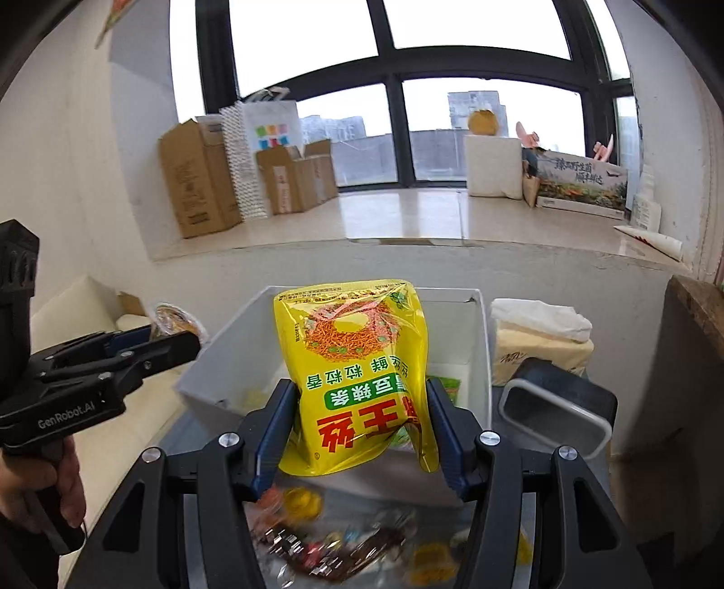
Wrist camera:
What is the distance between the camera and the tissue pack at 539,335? 269mm
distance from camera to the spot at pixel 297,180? 710mm
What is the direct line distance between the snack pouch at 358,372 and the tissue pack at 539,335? 261mm
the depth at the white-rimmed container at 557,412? 212mm
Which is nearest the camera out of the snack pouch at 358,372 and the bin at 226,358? the snack pouch
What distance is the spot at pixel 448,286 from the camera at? 460mm
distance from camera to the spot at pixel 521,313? 267mm
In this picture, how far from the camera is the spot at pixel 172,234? 789mm
